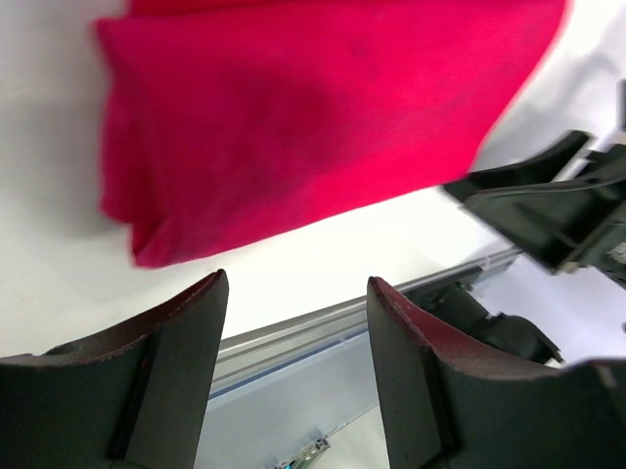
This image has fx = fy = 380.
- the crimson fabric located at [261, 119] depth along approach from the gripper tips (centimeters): 3.5
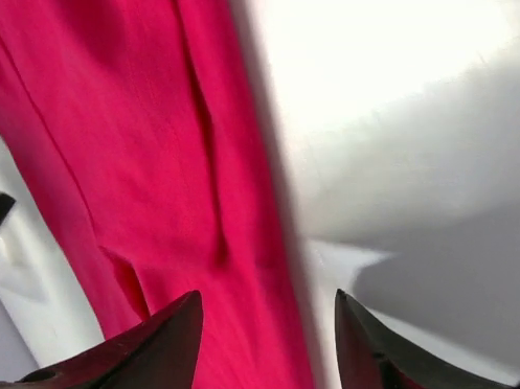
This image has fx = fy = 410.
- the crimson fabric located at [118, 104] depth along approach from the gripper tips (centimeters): 7.8
